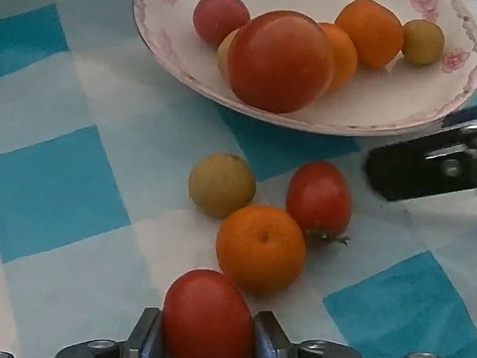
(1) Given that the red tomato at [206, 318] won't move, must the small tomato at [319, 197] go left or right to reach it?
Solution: Left.
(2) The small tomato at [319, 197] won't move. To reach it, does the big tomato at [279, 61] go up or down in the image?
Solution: Down.
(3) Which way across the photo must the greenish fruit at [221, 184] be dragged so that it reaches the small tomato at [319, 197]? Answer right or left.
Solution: Right.
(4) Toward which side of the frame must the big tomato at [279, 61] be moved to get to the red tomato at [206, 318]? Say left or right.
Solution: Left.
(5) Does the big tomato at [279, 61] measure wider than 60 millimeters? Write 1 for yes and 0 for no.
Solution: 0
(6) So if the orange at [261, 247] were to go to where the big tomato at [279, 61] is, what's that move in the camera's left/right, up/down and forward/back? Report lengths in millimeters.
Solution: 9 millimeters right, 67 millimeters up, 12 millimeters forward.
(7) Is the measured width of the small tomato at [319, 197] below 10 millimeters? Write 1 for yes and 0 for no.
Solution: 0
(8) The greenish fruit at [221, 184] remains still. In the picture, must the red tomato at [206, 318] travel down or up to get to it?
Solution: Up.
